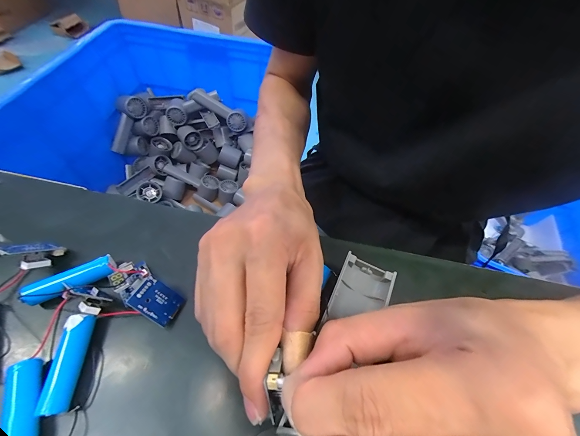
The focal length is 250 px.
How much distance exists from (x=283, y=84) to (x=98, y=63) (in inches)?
20.34

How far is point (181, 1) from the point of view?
126.1 centimetres

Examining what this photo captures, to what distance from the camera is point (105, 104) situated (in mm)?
628

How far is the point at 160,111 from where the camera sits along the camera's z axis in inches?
28.70

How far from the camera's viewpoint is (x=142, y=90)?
0.727 metres

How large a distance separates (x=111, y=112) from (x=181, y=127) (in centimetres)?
17.2

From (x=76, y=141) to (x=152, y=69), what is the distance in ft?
0.868

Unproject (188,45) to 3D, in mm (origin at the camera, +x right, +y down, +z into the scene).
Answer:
(-260, -441, 643)

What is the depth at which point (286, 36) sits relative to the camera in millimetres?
255

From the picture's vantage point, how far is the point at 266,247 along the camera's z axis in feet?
0.398

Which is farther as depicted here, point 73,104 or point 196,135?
point 196,135

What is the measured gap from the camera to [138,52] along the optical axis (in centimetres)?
62.6

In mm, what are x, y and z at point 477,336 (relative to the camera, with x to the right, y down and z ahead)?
(64, 41, 87)

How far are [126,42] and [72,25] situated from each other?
184.8cm

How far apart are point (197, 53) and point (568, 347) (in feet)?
2.670

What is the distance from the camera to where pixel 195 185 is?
72.5 cm

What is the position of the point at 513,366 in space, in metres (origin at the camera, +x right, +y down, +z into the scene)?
(0.063, 0.042, 0.071)

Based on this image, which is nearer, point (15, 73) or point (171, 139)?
point (171, 139)

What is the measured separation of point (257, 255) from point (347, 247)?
115 millimetres

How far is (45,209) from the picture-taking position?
0.236 metres

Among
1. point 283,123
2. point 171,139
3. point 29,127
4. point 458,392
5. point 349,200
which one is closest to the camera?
point 458,392

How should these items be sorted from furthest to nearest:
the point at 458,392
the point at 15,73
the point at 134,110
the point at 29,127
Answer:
the point at 15,73 > the point at 134,110 > the point at 29,127 > the point at 458,392

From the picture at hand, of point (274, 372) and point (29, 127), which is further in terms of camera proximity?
point (29, 127)
